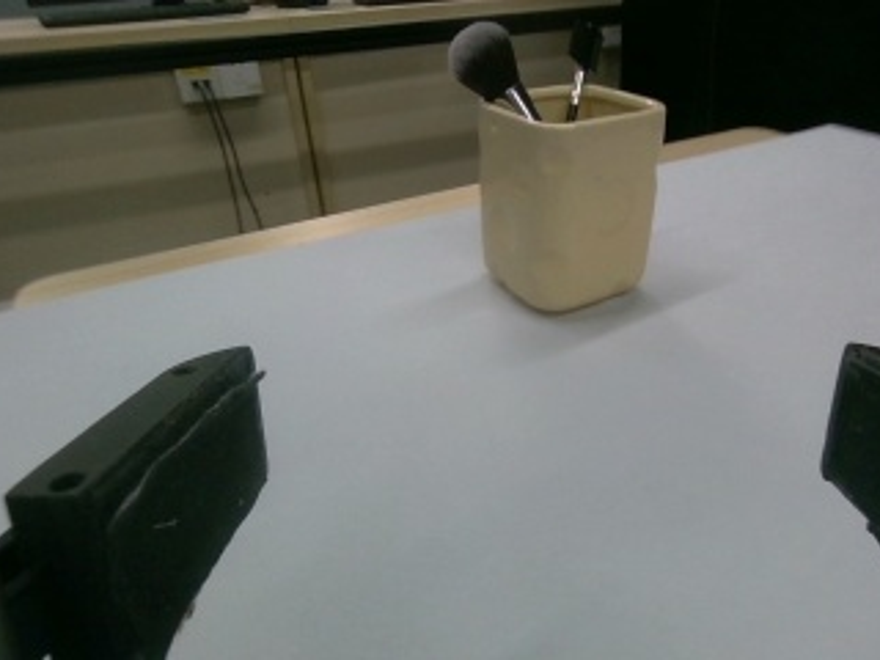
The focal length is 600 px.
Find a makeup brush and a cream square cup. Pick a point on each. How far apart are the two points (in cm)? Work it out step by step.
Makeup brush: at (482, 61), depth ~ 30.9 cm
Cream square cup: at (567, 171), depth ~ 29.0 cm
Offset across the image ~ 7.5 cm
Depth offset = 30.9 - 29.0 = 1.9 cm
Straight-line distance = sqrt(offset across the image**2 + depth offset**2) = sqrt(7.5**2 + 1.9**2) = 7.7 cm
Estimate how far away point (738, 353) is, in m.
0.306
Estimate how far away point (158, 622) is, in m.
0.064
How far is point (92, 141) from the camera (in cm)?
119.7
